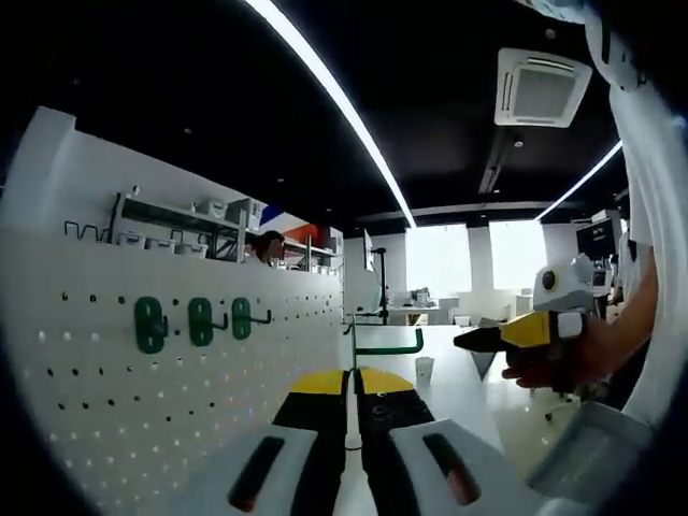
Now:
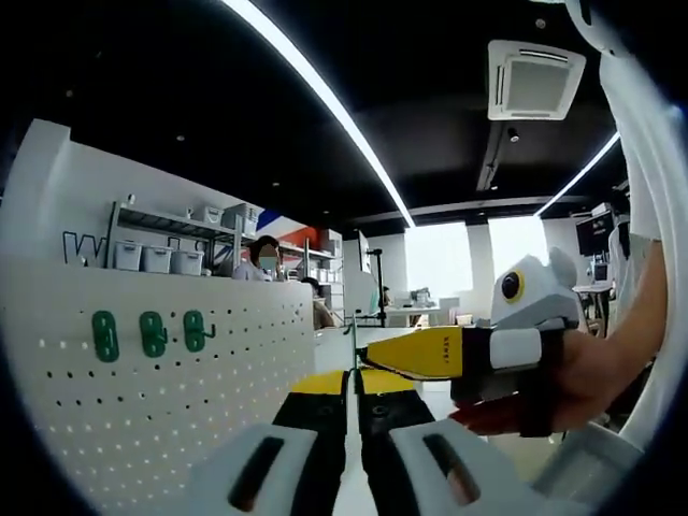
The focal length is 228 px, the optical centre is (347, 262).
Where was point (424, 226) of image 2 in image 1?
[425, 226]
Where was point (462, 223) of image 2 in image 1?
[463, 225]
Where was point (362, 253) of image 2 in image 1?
[367, 251]
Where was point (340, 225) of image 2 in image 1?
[342, 223]
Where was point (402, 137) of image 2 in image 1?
[408, 138]
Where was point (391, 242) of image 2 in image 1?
[392, 242]
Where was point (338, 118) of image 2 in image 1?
[346, 117]
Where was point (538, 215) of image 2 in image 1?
[538, 220]
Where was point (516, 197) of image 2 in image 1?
[517, 201]
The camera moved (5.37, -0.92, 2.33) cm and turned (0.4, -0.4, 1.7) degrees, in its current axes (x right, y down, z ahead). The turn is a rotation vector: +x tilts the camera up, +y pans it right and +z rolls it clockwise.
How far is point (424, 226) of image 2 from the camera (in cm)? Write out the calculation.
In image 1: (425, 226)
Lens distortion: small
With the camera's turn undone = (425, 226) rotated by (-0.4, 0.4, -1.7) degrees = (426, 225)
Shift in x = 426 − 424 = 2 px, too small to triangulate
Estimated depth ≈ 545.6 cm
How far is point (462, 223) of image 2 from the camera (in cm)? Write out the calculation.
In image 1: (463, 225)
Lens distortion: too large to triangulate
Estimated depth ≈ 514.9 cm
